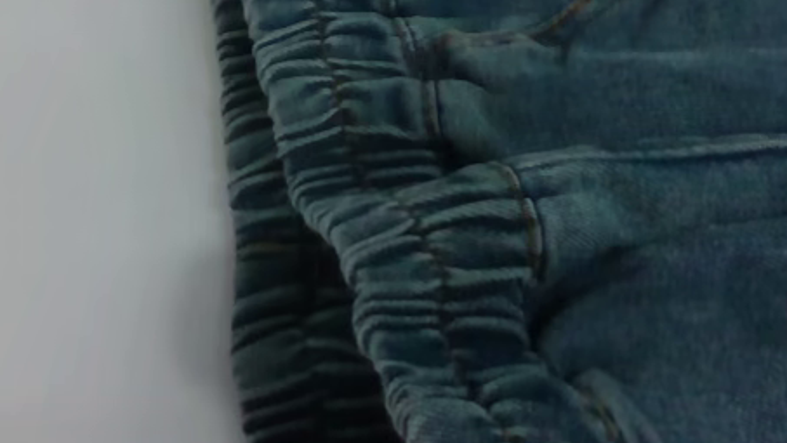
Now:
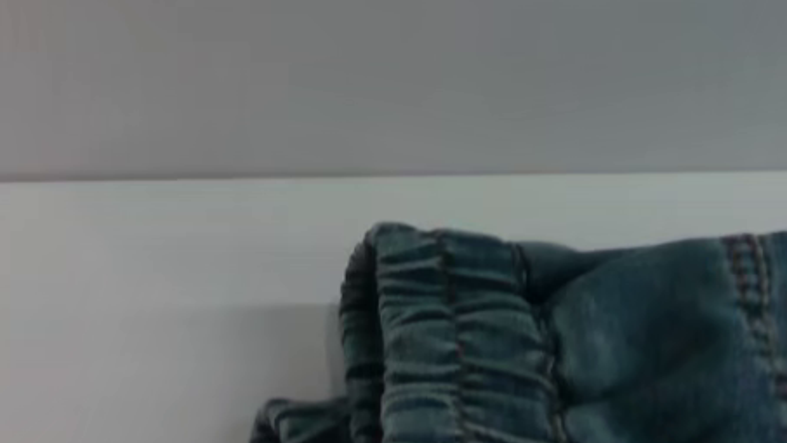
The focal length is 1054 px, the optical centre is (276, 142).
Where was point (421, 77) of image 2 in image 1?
out of view
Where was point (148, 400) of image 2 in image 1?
out of view
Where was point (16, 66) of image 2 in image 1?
out of view
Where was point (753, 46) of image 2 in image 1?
out of view
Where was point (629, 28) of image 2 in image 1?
out of view
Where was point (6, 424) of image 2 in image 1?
out of view
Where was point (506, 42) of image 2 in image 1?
out of view
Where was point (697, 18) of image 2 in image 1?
out of view
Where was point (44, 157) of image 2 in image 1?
out of view
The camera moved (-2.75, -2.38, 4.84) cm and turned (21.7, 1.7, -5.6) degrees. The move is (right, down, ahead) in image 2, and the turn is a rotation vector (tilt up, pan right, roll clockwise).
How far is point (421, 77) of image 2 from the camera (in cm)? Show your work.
Same point in image 1: out of view, so can't triangulate
Depth by eye ~ 37.9 cm
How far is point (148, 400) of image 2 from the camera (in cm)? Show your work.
Same point in image 1: out of view, so can't triangulate
Depth by eye ~ 31.8 cm
